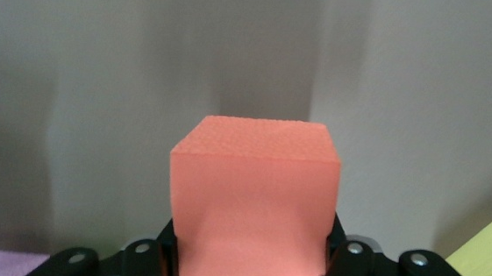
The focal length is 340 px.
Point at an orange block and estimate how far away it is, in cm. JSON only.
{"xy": [255, 180], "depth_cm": 11.4}
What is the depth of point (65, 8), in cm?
23.1
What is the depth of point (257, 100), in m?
0.235
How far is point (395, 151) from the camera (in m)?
0.235
